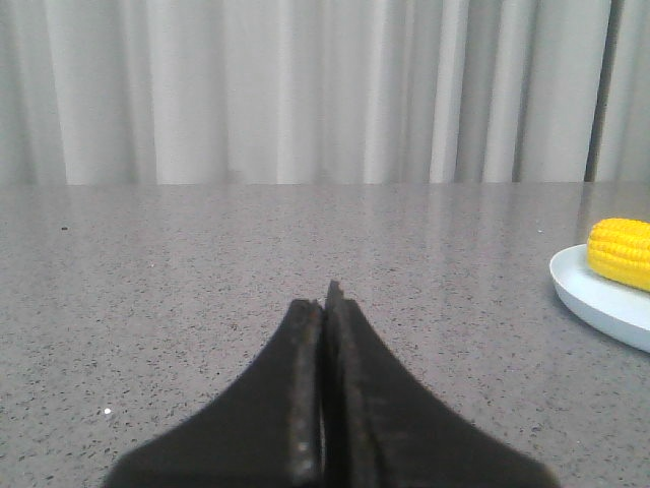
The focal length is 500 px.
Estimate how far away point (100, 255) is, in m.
0.465
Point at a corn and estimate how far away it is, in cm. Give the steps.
Location: (620, 241)
Endpoints: (618, 219), (618, 281)
Size in the image = 281 - 219 = 62 px
True size: about 5.0 cm
Depth = focal length * true size / size in the image = 500 * 5.0 / 62 = 40.3 cm
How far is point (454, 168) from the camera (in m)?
0.769
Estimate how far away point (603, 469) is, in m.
0.222
